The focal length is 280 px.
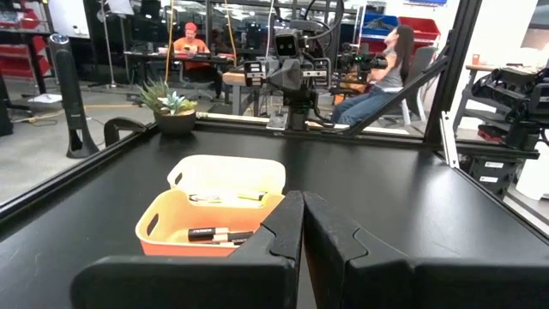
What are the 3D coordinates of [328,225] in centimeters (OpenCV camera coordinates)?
(1.4, 1.8, 7.5)

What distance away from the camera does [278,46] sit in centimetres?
56.8

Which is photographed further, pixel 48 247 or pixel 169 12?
pixel 169 12

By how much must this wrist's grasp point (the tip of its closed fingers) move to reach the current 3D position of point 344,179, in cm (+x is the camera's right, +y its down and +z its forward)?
(11.5, 2.3, 40.7)

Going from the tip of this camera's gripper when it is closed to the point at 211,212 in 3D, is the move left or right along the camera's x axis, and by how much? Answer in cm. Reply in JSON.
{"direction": "left", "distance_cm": 9.0}

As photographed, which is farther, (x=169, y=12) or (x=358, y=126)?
(x=169, y=12)

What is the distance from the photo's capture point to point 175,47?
334.7 centimetres

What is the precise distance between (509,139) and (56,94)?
411.5 centimetres

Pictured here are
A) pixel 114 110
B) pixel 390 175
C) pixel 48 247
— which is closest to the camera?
pixel 48 247

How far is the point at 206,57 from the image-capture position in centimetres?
323.0

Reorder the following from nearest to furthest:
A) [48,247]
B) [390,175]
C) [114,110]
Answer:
[48,247], [390,175], [114,110]

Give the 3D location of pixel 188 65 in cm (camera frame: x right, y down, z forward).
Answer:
(-111.3, -114.9, 347.2)

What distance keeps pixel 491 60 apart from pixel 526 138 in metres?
3.165

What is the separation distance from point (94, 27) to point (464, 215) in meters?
4.343

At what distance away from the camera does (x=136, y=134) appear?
2.066 feet

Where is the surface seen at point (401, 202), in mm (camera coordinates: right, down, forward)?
(203, 75, 453)

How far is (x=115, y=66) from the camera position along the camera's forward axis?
11.967 feet

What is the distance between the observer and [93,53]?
3.582 metres

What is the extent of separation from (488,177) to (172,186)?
734mm

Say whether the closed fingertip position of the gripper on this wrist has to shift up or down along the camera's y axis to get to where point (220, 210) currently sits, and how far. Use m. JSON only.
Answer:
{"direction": "down", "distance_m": 0.046}

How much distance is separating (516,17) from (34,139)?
4825 millimetres

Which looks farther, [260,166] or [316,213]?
[260,166]

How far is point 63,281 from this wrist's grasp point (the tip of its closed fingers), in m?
0.291

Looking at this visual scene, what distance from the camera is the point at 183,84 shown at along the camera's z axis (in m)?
3.550

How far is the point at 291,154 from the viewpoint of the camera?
2.008 feet

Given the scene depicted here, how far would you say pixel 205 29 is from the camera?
3.404 meters

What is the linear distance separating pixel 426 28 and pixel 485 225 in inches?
142.02
